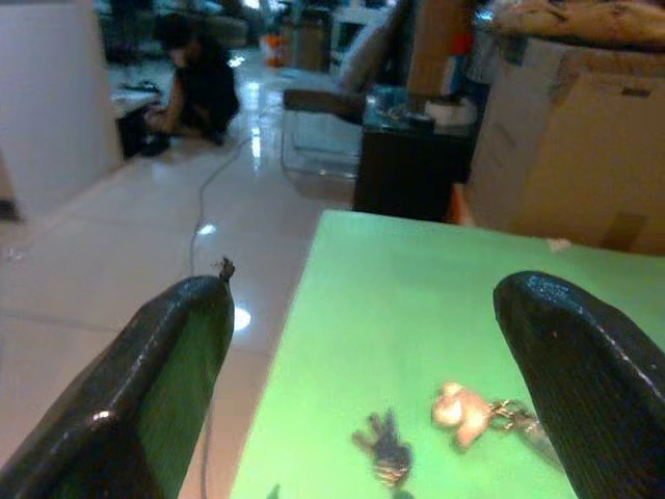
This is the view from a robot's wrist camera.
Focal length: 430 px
> From the camera's point of view, is the spot at (x=354, y=386) more than 77 cm away?
no
> The spot at (x=503, y=35) or the spot at (x=425, y=19), farther from camera?
the spot at (x=425, y=19)
> In this picture, how far from the camera is the spot at (x=550, y=265)?
55.9 cm
